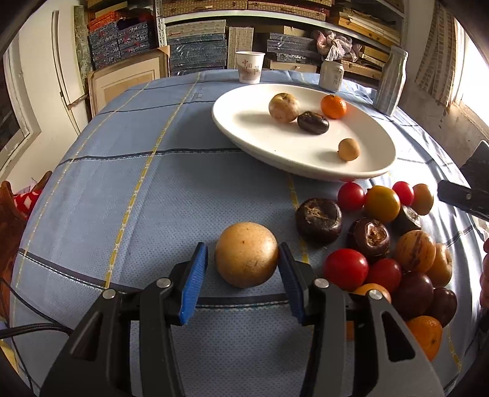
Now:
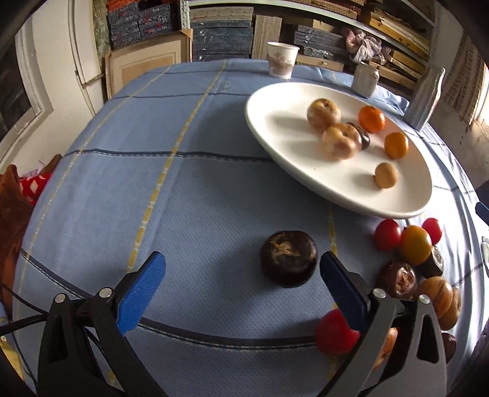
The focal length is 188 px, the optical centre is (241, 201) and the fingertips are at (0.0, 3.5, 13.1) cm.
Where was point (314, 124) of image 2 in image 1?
[275, 115]
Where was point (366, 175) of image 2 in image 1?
[329, 152]
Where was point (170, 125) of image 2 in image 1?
[150, 132]
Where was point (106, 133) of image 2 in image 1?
[94, 143]
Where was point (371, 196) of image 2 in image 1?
[333, 166]
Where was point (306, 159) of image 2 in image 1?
[268, 143]
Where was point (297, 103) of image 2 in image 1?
[261, 101]
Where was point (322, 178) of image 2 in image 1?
[281, 154]
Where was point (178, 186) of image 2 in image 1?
[158, 177]
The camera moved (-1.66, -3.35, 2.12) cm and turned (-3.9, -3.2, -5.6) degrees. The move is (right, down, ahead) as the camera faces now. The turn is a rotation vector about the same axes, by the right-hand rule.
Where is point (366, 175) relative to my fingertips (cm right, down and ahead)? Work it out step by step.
Same point in image 1: (329, 152)
Lens distortion: significant, but it mostly cancels in the depth
Without the rotation = (329, 152) rotated by (3.9, 3.2, 5.6) degrees = (349, 146)
Disparity in y = 146 - 175 = -29 px
Pixels from centre = 146 - 201 = -55 px
Depth = (focal length · move down - pixels from centre · move ahead) / disparity = (188 · (-3.35) - (-55) · 2.12) / (-29) = (-629.8 - (-116.6)) / (-29) = -513.2 / (-29) = 17.7 cm
Right of the camera ≈ 14.1 cm
Down from the camera ≈ -2.9 cm
Offset = (right, down, depth) - fingertips = (14.1, -2.9, 17.7) - (0.0, 3.5, 13.1) = (14.1, -6.4, 4.6) cm
Between the fingers? no
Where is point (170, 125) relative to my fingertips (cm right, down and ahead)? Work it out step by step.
Same point in image 1: (150, 132)
Lens distortion: too large to triangulate
Depth ≈ 22.5 cm
Right of the camera ≈ -9.5 cm
Down from the camera ≈ -10.1 cm
Offset = (right, down, depth) - fingertips = (-9.5, -10.1, 22.5) - (0.0, 3.5, 13.1) = (-9.5, -13.6, 9.4) cm
Between the fingers? no
